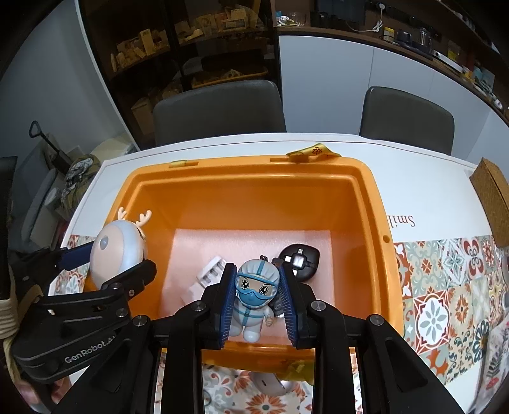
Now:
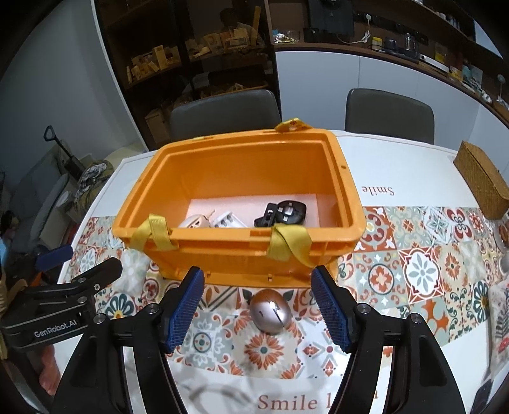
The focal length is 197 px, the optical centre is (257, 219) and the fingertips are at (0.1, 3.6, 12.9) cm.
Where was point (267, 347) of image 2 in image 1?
[269, 405]
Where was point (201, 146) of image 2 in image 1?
[183, 175]
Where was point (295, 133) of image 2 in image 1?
[315, 165]
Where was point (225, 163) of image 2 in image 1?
[216, 195]
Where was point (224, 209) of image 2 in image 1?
[215, 247]
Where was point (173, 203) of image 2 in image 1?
[153, 235]
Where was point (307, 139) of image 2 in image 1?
[331, 174]
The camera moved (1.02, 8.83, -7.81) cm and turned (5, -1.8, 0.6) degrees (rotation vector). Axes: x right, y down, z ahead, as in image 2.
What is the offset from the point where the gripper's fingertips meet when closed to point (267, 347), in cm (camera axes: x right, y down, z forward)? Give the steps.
Match in image 1: (269, 405)
Lens distortion: too large to triangulate
Estimated depth ≈ 23.1 cm
Right of the camera ≈ 1.4 cm
Down from the camera ≈ 17.7 cm
Offset = (right, down, depth) - fingertips = (1.4, 17.7, 23.1) - (0.1, 3.6, 12.9) = (1.3, 14.1, 10.2) cm
Between the fingers? no
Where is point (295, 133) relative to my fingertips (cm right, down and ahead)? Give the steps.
Match in image 1: (315, 165)
Lens distortion: too large to triangulate
Estimated depth ≈ 27.2 cm
Right of the camera ≈ 5.7 cm
Down from the camera ≈ -12.8 cm
Offset = (right, down, depth) - fingertips = (5.7, -12.8, 27.2) - (0.1, 3.6, 12.9) = (5.6, -16.4, 14.3) cm
Between the fingers? no
